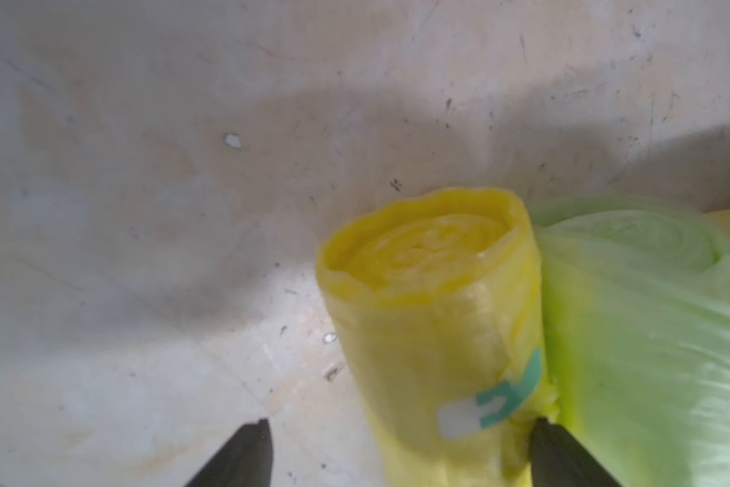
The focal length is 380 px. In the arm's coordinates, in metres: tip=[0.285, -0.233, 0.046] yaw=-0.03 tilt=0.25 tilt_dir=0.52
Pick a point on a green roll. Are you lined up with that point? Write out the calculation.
Green roll: pixel (656, 331)
Spot straight below the gripper: (367, 346)
Offset right in the picture ≈ 0.052 m
Offset up in the picture ≈ 0.034 m
Picture right, in the arm's axes = (cos(yaw), sin(yaw)) = (cos(-0.03), sin(-0.03)) = (1.000, -0.030)
Picture up, in the arm's axes = (-sin(yaw), cos(yaw)) = (0.030, 1.000)
Move = offset right × picture right + offset up × picture up = 0.052 × (1.000, -0.030) + 0.034 × (0.030, 1.000) = (0.053, 0.032) m
Target = tip + move = (0.285, -0.233) + (0.053, 0.032) = (0.338, -0.201) m
Distance to move = √(0.053² + 0.032²) = 0.062 m
Lined up (within 0.02 m)? 0.062 ≥ 0.02, so no
